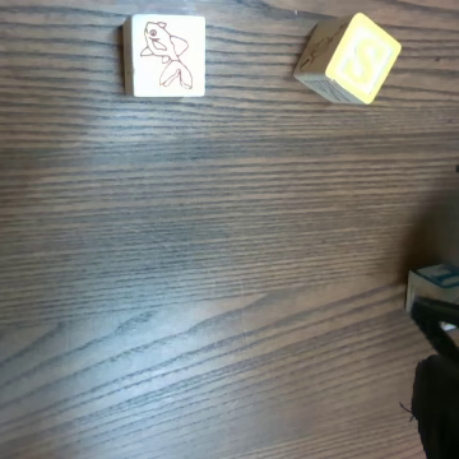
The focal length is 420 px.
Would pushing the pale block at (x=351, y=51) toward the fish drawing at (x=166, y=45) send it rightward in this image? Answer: no
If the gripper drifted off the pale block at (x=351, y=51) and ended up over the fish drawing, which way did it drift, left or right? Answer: left
